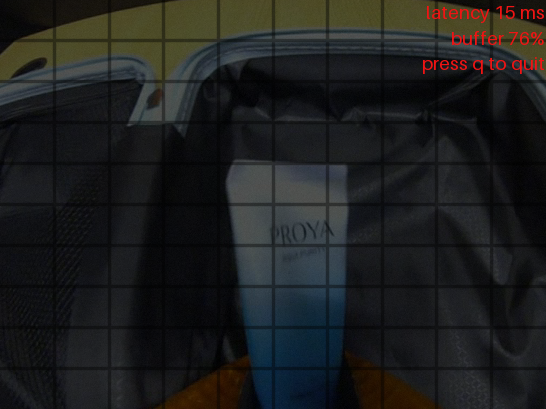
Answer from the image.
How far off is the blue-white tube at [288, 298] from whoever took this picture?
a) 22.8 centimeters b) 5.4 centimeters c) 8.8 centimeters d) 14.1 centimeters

c

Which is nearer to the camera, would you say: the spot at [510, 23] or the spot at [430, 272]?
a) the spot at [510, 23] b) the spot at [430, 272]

b

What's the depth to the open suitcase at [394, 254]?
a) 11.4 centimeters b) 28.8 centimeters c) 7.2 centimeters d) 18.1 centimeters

d

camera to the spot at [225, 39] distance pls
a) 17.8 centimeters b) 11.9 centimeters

a

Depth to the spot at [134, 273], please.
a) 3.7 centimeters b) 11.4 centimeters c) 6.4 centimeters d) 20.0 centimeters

b

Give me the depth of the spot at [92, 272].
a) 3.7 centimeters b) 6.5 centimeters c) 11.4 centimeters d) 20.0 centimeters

c

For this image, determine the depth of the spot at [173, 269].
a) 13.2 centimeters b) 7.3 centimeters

a

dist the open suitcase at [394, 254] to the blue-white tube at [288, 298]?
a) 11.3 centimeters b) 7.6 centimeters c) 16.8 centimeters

a

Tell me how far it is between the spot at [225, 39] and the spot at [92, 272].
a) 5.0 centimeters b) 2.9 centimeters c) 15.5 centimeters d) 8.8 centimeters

c

